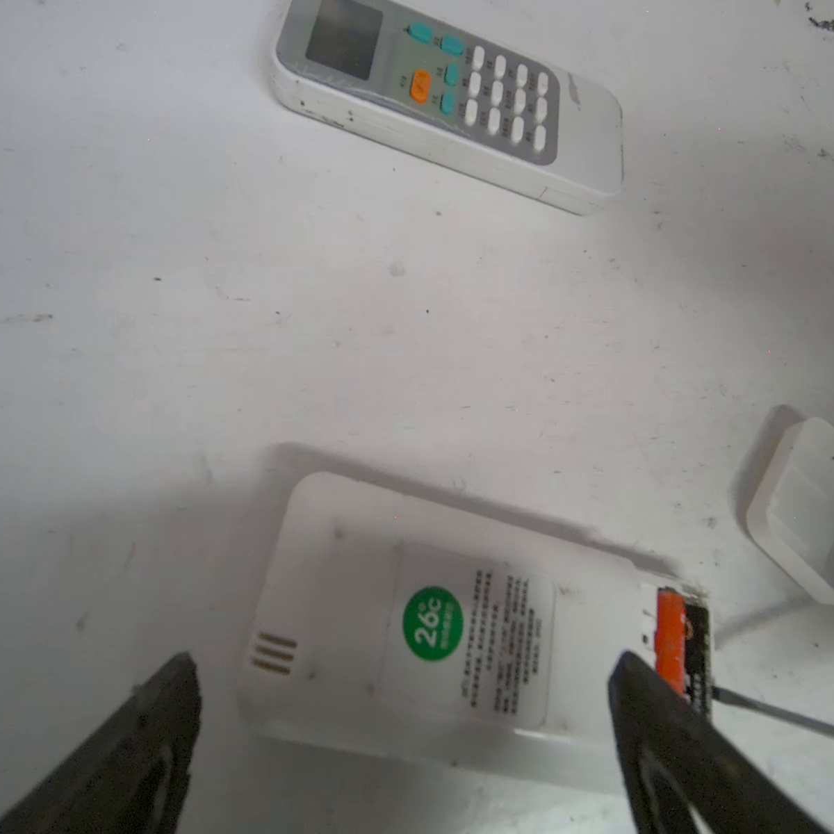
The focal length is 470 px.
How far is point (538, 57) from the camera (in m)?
0.21
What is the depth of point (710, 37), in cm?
25.2
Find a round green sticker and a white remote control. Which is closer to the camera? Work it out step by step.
Round green sticker: pixel (434, 618), depth ≈ 11.2 cm
White remote control: pixel (378, 71), depth ≈ 16.2 cm
Depths: 11.2 < 16.2
Closer: round green sticker
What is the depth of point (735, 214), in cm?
21.2
